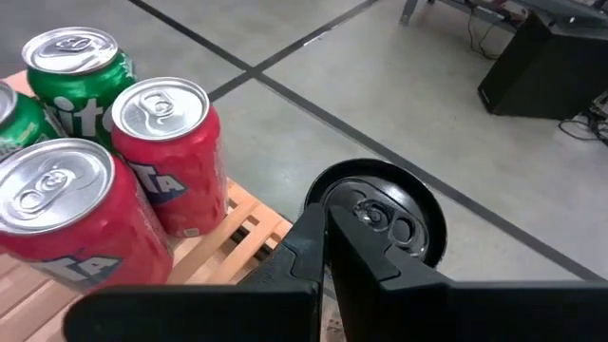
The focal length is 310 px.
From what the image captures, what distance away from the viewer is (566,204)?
1.62 meters

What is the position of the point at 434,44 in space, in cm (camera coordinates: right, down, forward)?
(106.0, -98.6, 243.2)

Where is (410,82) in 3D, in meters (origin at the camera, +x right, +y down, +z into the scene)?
(0.757, -0.595, 2.122)

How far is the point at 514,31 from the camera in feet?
7.11

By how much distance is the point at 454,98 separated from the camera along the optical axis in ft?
6.78

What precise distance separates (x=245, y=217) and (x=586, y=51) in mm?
2144

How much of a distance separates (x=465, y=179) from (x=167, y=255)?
174.1 centimetres

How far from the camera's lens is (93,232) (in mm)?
144

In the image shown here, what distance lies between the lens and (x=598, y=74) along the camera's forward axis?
173.0cm

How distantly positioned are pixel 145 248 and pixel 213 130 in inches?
3.25

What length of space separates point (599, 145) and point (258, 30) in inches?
94.46

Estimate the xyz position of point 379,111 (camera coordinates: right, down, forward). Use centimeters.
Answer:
(48.7, -35.3, 191.7)

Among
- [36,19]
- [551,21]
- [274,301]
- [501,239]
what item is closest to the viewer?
[274,301]

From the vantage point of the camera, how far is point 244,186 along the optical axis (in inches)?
58.83

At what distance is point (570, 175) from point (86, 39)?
2.29 m

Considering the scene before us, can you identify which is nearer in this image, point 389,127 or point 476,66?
point 389,127

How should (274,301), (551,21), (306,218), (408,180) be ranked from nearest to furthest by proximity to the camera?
1. (274,301)
2. (306,218)
3. (408,180)
4. (551,21)

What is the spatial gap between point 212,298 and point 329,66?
2.24 meters

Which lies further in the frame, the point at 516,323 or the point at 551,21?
the point at 551,21

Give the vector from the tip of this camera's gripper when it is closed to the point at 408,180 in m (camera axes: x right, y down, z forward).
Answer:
(0.036, -0.013, 0.024)

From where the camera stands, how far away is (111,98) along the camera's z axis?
8.25 inches

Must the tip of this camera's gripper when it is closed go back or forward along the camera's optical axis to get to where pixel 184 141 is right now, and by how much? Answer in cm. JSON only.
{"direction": "forward", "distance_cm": 6.8}

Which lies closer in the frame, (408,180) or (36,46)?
(408,180)

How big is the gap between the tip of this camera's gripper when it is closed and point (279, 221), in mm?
177

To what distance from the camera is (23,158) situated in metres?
0.15

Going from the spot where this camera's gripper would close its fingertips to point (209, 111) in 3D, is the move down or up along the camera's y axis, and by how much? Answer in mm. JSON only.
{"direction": "up", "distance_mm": 54}

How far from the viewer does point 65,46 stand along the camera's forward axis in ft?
0.66
